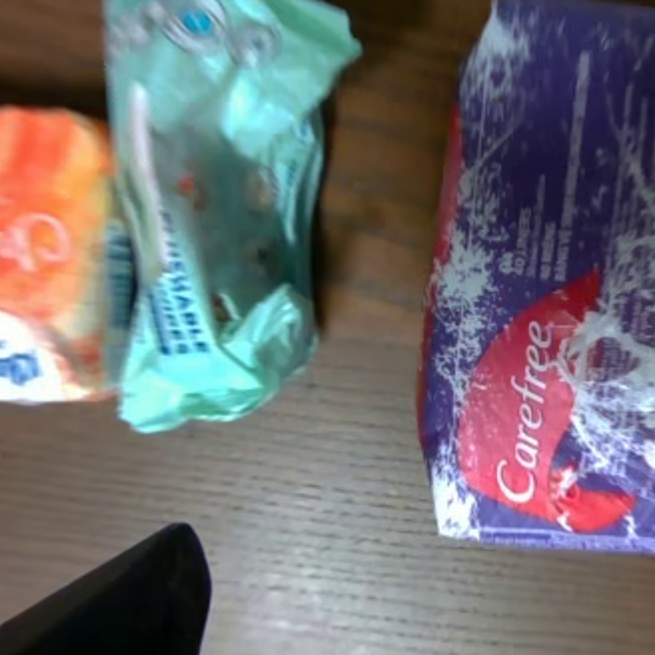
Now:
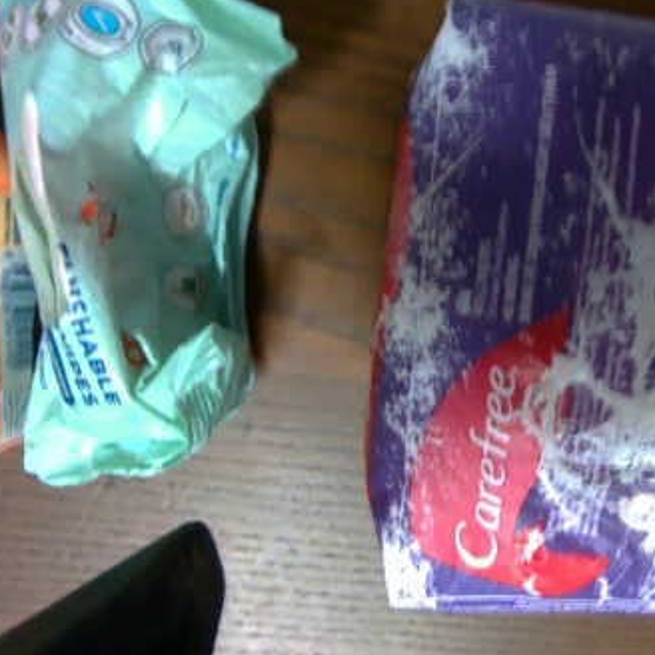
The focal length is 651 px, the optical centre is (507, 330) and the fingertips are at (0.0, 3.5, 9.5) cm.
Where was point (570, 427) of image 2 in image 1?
[600, 376]
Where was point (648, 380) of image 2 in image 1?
out of view
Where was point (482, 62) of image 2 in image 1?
[523, 52]
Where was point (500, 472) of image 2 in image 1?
[537, 416]
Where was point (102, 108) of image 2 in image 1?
[197, 97]
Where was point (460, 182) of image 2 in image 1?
[503, 158]
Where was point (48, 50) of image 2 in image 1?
[155, 48]
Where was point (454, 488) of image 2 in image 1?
[496, 429]
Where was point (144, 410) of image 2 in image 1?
[228, 358]
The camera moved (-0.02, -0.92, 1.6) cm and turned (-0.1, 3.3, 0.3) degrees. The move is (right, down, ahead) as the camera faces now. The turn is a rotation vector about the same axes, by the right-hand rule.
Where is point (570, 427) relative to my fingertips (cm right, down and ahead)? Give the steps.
Same point in image 1: (600, 376)
Lens distortion: small
With the camera's turn undone = (600, 376) rotated by (0.1, -3.3, -0.3) degrees = (562, 374)
Disparity in y = 374 − 427 = -53 px
Pixels from centre = 374 − 330 = 44 px
Depth = (focal length × move down − pixels from centre × move ahead) ÷ disparity = (651 × (-0.92) − 44 × 1.6) ÷ (-53) = (-598.92 − 70.4) ÷ (-53) = -669.32 ÷ (-53) = 12.6 cm
Right of the camera = (x − centre x) × depth ÷ focal length = (570 − 507) × 12.6 ÷ 651 = 1.2 cm
Down from the camera = (y − centre y) × depth ÷ focal length = (427 − 330) × 12.6 ÷ 651 = 1.9 cm
From the fingertips = (right, down, depth) − fingertips = (1.2, 1.9, 12.6) − (0.0, 3.5, 9.5) = (1.2, -1.6, 3.1) cm
Between the fingers? no
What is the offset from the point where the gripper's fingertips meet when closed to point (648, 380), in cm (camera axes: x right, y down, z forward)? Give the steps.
Same point in image 1: out of view, so can't triangulate
Estimated depth ≈ 12.5 cm
Right of the camera = (x − centre x) × depth ÷ focal length = (648 − 507) × 12.5 ÷ 651 = 2.7 cm
Down from the camera = (y − centre y) × depth ÷ focal length = (380 − 330) × 12.5 ÷ 651 = 1.0 cm
From the fingertips = (right, down, depth) − fingertips = (2.7, 1.0, 12.5) − (0.0, 3.5, 9.5) = (2.7, -2.5, 3.0) cm
Between the fingers? no
